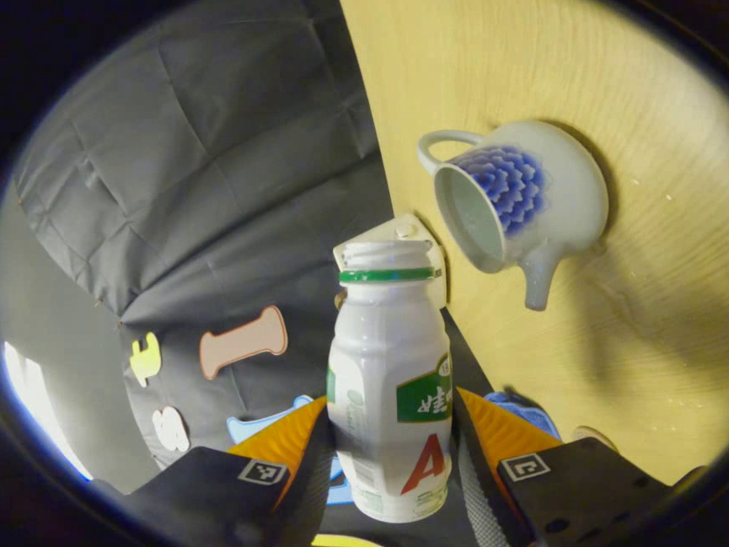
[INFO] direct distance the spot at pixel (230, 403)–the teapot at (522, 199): 76.1 centimeters
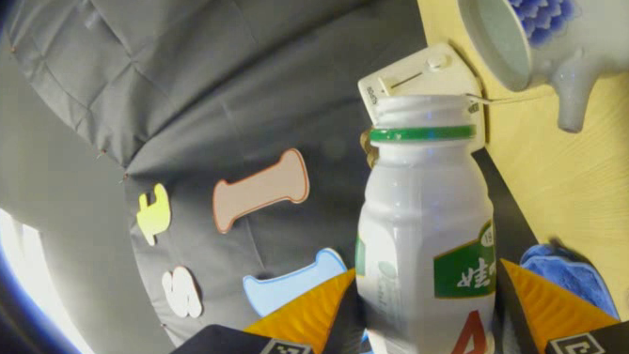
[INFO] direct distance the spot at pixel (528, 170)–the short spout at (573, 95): 37.6 centimeters
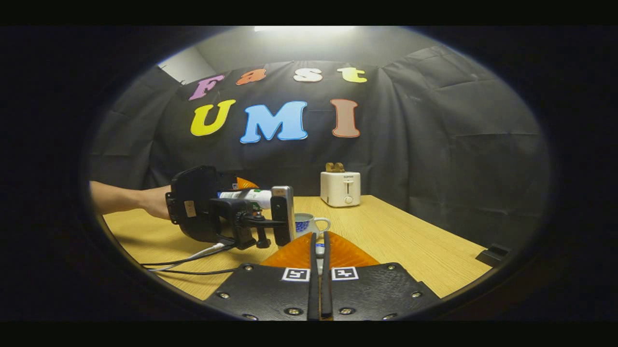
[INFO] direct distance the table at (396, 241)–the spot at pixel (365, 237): 7.8 centimeters
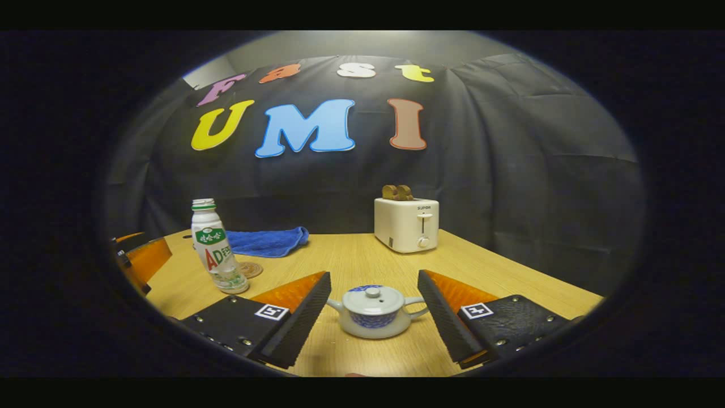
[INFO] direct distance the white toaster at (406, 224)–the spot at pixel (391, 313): 30.1 centimeters
